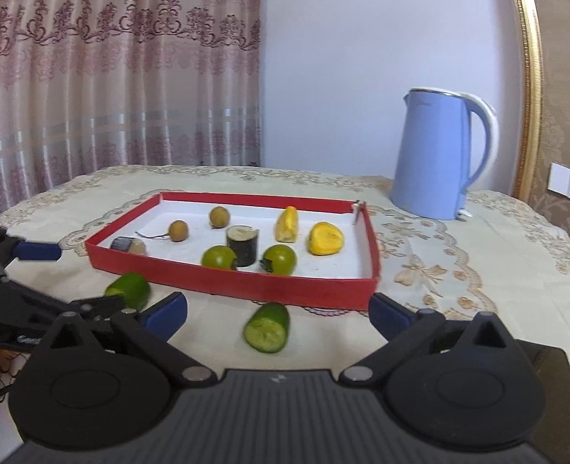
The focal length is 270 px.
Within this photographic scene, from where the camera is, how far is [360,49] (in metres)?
0.954

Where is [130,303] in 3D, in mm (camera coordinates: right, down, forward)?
(-127, 59, 196)

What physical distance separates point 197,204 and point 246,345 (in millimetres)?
273

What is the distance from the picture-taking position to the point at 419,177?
434 millimetres

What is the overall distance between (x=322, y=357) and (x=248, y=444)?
16.0 cm

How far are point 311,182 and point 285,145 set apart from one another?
81.6 cm

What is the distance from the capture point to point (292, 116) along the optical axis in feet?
4.150

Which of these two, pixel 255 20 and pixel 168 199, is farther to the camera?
pixel 255 20

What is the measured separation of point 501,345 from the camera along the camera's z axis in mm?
59

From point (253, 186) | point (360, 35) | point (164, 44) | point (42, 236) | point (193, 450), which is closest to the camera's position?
point (193, 450)

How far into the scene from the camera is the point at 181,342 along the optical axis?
189 mm

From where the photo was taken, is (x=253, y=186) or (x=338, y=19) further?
(x=338, y=19)

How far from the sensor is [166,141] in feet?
3.372

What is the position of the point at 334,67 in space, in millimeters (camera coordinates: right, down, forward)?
(226, -729, 1054)

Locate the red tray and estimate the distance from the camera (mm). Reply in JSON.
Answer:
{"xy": [231, 278], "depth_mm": 227}

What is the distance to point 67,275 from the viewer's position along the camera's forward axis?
0.807 feet

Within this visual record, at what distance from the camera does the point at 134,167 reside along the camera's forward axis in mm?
768

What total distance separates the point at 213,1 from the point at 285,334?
1.456 metres
